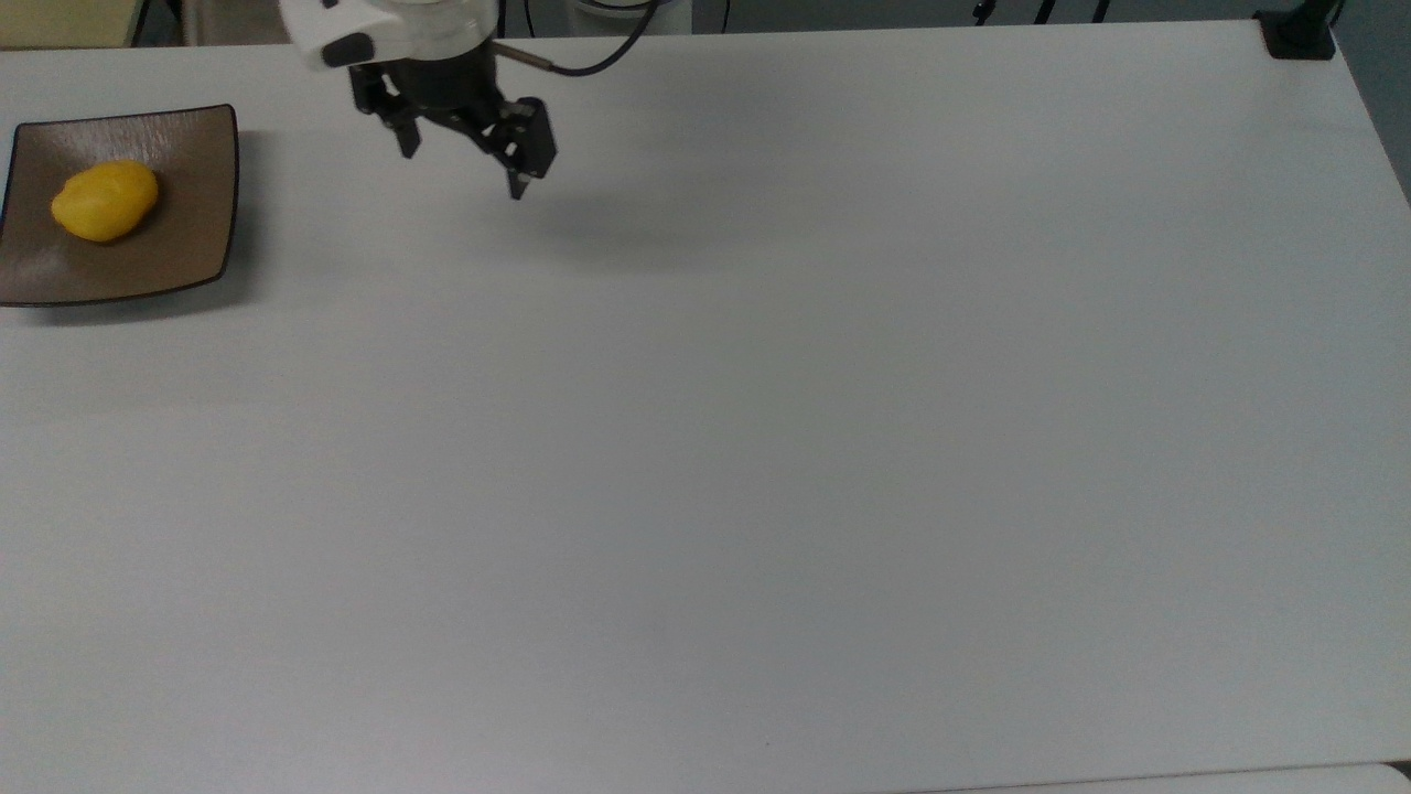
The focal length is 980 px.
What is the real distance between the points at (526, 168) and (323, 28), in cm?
18.2
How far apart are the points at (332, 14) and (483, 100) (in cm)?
12.3
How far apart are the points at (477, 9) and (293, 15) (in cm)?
10.8
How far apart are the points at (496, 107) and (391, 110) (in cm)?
9.6
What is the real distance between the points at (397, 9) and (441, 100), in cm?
8.7
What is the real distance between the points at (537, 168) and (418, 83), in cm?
10.9
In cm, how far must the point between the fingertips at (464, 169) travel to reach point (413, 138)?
4.5
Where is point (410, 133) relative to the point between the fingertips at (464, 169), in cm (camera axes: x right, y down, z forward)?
-3.8, -2.4, -1.7
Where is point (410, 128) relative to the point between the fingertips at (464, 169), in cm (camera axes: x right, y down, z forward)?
-3.7, -2.7, -2.1
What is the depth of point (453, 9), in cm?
58.4
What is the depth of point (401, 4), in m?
0.57
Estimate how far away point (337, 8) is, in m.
0.58
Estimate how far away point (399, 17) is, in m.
0.58
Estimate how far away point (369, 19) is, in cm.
57.8
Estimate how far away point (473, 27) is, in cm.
60.7
